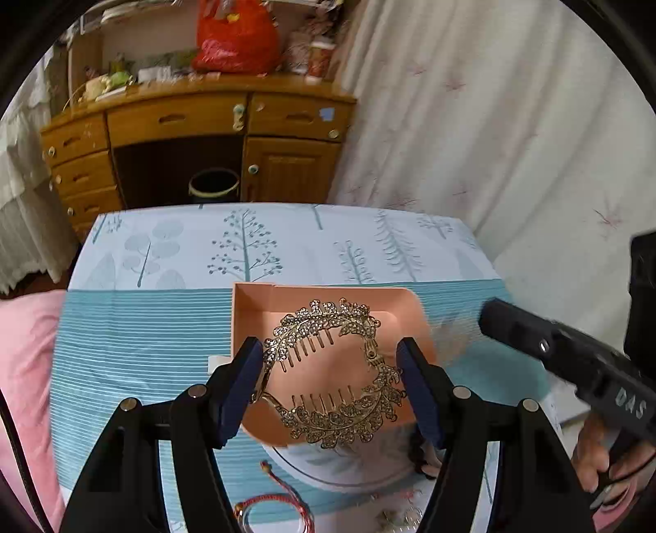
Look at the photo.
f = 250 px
From the lens, the spot at [162, 372] is about 17.9 cm away.
Of the spot at [142, 152] and the spot at [163, 93], the one farther from the camera is the spot at [142, 152].
The distance between the lens and the spot at [395, 381] is 10.8 cm.
